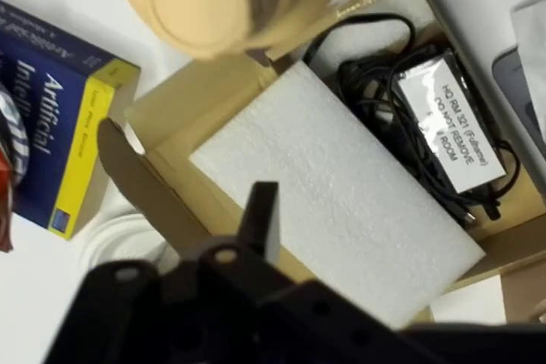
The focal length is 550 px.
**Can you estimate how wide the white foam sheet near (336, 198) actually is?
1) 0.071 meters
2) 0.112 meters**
2

